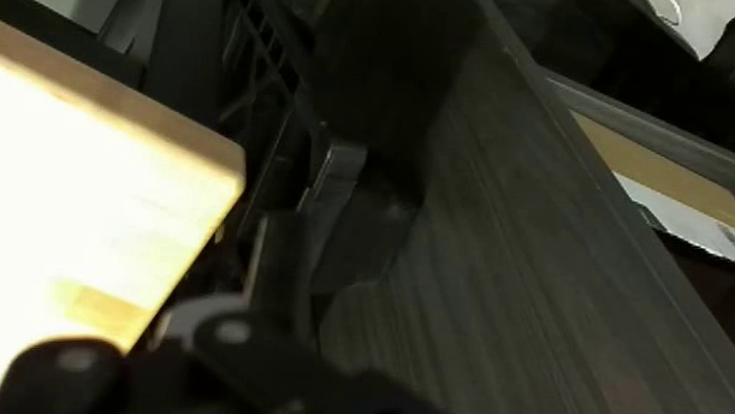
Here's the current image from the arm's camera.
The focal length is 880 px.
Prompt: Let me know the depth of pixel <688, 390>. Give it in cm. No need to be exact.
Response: Pixel <688, 390> sits about 46 centimetres away.

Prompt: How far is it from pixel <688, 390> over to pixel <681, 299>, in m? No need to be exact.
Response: ~0.05 metres

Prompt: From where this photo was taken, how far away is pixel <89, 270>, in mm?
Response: About 496 millimetres from the camera.

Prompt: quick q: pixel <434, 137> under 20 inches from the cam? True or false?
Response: false

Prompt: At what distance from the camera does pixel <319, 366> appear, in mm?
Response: It's 107 millimetres away.

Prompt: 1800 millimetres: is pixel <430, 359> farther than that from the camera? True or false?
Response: false

